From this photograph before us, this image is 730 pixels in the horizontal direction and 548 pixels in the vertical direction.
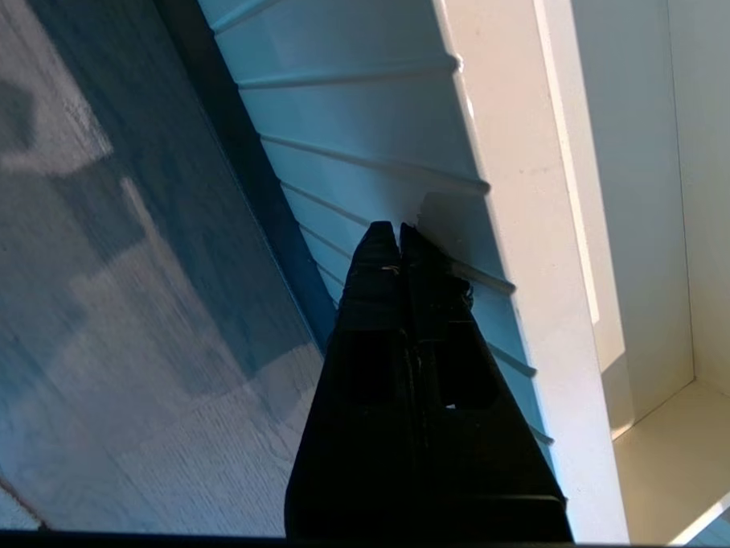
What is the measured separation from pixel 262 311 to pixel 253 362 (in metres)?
0.060

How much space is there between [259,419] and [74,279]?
258mm

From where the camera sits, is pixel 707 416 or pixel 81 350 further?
pixel 81 350

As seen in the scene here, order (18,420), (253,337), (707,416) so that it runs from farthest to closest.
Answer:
(253,337), (18,420), (707,416)

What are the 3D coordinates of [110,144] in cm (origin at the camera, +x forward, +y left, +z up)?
(44.4, 22.5, 11.4)

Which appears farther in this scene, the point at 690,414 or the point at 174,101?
the point at 174,101

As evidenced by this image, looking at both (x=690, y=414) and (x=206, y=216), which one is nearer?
(x=690, y=414)

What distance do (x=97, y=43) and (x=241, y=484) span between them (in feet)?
1.591

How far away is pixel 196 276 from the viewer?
51.6 centimetres

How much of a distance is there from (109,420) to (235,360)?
13.6 centimetres

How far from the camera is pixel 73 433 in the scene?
466 mm

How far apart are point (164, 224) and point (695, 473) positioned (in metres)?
0.455

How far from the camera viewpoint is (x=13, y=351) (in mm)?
423

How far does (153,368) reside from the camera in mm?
517

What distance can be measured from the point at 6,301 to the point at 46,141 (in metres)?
0.138

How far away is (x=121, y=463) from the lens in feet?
1.632

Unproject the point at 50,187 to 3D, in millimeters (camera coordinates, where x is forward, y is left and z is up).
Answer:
(433, 272, 74)

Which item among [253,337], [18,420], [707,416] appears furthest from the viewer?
[253,337]

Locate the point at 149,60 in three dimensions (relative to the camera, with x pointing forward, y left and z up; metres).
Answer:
(0.438, 0.187, 0.185)

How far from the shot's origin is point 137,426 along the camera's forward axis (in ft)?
1.669

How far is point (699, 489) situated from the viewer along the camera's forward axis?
0.959ft

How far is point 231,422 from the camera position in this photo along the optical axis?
1.902ft

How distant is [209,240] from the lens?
51.1cm
